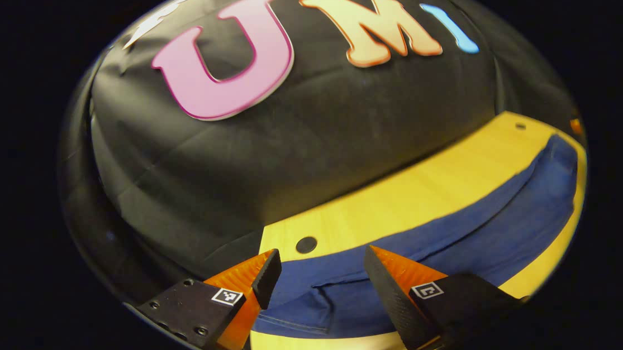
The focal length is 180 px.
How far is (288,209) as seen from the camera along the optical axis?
0.498m

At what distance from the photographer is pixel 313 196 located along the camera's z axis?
480mm

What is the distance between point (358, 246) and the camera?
308mm

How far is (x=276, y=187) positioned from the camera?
17.54 inches

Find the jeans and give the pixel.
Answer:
[494, 233]

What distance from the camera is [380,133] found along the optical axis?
401 mm

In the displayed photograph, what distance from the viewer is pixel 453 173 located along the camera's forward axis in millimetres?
349

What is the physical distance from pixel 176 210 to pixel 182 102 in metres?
0.351

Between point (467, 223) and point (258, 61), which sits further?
point (258, 61)

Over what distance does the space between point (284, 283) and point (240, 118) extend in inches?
15.52

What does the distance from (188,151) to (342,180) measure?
400 millimetres

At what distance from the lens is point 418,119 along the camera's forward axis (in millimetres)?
393

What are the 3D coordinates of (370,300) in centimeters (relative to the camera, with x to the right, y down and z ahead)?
(8.5, 21.4, 19.5)

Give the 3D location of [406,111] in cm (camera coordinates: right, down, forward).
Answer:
(23.7, -18.3, 37.9)

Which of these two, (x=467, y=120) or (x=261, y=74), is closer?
(x=261, y=74)

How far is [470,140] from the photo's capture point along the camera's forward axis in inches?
16.29

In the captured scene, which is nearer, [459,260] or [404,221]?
[459,260]

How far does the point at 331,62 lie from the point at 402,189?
0.368m
